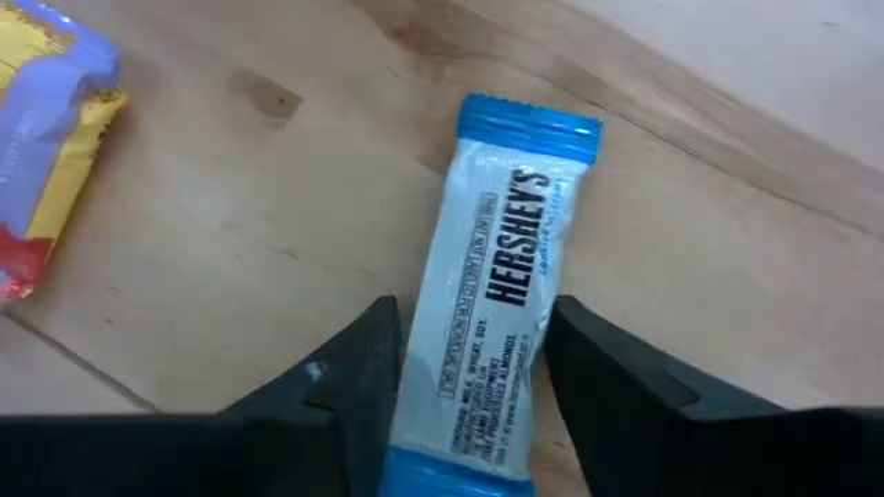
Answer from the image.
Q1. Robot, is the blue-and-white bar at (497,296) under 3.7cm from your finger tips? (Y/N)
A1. Y

